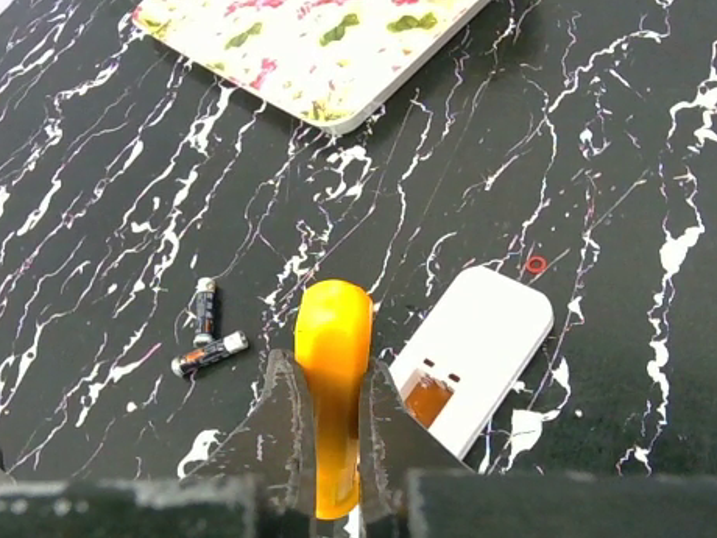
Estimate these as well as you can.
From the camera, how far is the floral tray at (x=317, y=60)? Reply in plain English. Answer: I'd estimate 43.8 centimetres.
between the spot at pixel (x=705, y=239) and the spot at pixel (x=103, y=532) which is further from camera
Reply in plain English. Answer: The spot at pixel (x=705, y=239) sits farther back.
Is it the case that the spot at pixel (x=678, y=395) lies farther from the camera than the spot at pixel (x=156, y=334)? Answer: no
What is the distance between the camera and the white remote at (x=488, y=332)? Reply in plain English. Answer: Around 26.8 centimetres.
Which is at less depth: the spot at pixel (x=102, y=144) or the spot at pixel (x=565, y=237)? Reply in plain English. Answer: Looks like the spot at pixel (x=565, y=237).
